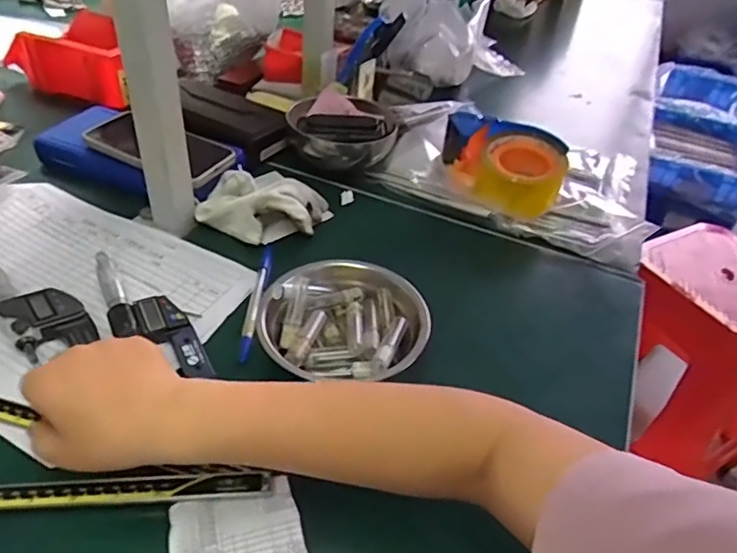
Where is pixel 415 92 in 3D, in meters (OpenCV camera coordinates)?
(0.068, -0.268, 0.813)

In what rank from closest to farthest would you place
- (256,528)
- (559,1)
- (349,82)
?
(256,528) → (349,82) → (559,1)

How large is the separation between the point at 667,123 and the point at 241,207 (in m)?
1.464

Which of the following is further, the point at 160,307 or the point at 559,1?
the point at 559,1

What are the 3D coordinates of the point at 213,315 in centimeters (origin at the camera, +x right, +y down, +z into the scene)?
(-13.4, 3.4, 48.1)

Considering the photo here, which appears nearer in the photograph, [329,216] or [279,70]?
[329,216]

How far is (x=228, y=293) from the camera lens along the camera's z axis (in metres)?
0.502

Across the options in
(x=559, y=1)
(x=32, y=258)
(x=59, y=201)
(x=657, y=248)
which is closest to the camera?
(x=32, y=258)

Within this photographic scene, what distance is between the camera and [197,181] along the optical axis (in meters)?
0.560

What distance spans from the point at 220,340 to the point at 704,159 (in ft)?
4.519

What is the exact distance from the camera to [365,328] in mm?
431

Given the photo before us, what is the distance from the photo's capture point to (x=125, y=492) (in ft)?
1.152

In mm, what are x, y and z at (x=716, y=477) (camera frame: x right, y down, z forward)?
(802, 463, 1283)

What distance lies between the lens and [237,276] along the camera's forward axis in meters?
0.518

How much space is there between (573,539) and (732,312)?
2.992ft

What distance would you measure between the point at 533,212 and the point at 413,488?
38.5 cm

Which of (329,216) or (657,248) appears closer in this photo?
(329,216)

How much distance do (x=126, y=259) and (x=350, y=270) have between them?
220mm

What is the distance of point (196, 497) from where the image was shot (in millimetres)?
354

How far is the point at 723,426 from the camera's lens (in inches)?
46.24

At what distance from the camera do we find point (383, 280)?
46.6 centimetres

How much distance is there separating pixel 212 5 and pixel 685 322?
985 mm

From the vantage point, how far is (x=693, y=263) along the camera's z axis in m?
0.994
